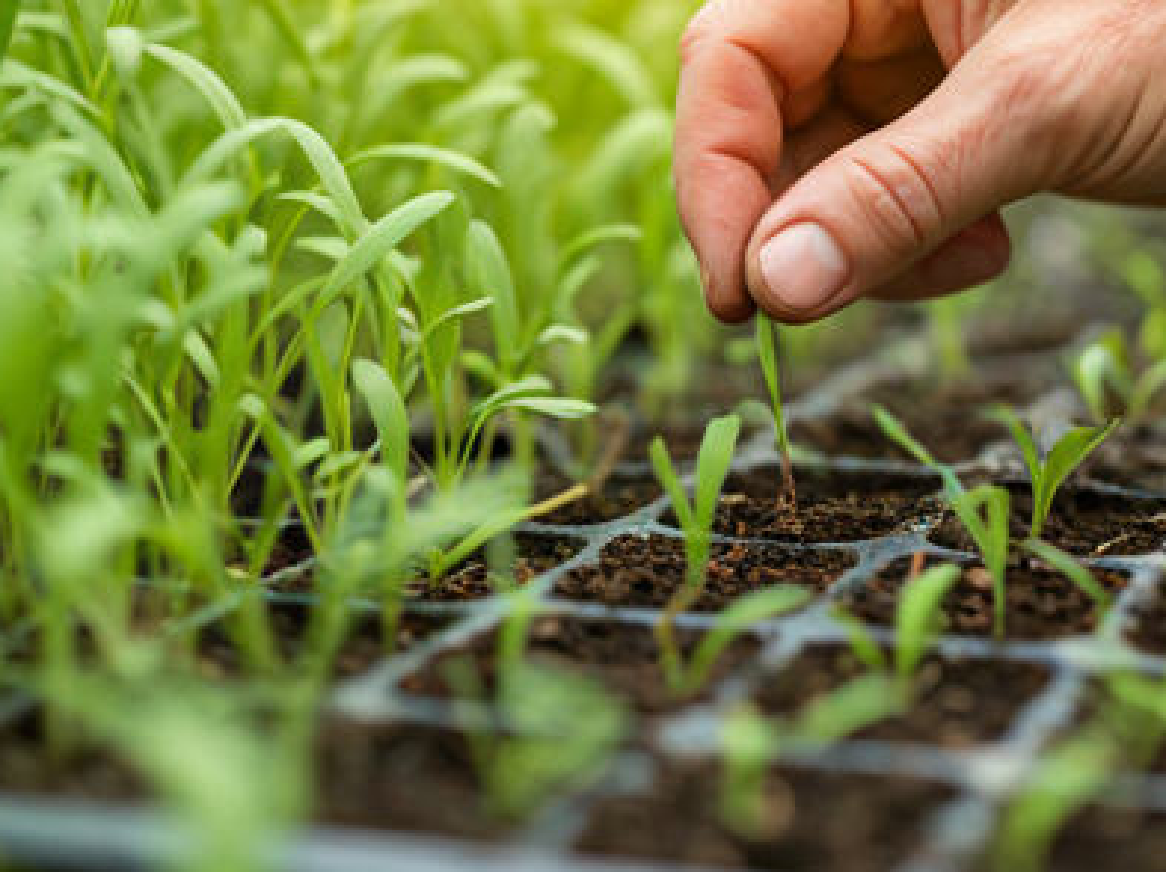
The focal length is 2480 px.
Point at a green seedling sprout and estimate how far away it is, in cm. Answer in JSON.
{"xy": [965, 508], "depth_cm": 38.1}
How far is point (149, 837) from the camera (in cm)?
30.3
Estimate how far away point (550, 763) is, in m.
0.318
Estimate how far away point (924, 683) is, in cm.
35.2
